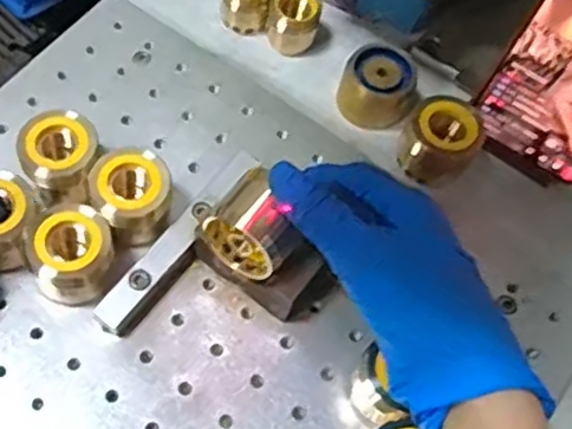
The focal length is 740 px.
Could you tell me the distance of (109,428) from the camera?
13.54 inches

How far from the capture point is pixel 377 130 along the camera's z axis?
44.8 centimetres

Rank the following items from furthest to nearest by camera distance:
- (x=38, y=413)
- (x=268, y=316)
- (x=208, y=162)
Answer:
(x=208, y=162)
(x=268, y=316)
(x=38, y=413)

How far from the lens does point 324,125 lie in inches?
17.77

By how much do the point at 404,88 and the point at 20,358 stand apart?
25.7 centimetres

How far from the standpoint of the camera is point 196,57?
455 millimetres

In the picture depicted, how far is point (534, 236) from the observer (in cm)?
44.1

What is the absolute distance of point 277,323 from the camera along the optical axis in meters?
0.379

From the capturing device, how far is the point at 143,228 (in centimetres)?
37.5

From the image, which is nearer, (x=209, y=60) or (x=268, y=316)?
(x=268, y=316)

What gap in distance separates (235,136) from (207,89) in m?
0.037

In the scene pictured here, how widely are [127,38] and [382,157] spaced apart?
0.559ft

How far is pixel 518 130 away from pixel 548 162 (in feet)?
0.082

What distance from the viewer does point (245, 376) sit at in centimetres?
36.3

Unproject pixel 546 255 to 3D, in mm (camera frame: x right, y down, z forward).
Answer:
(144, 23, 436)

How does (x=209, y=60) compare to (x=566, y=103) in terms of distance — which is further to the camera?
(x=209, y=60)

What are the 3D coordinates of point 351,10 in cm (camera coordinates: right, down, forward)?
(4.0, -13.0, 48.5)

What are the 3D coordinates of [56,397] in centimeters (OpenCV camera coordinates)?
(-11.1, 8.8, 34.6)

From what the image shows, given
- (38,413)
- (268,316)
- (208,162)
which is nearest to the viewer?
(38,413)

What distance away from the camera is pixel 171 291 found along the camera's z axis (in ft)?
1.241

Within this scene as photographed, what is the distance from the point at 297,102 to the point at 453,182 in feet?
0.339

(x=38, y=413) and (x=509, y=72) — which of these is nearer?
(x=38, y=413)

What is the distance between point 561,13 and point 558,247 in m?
0.131
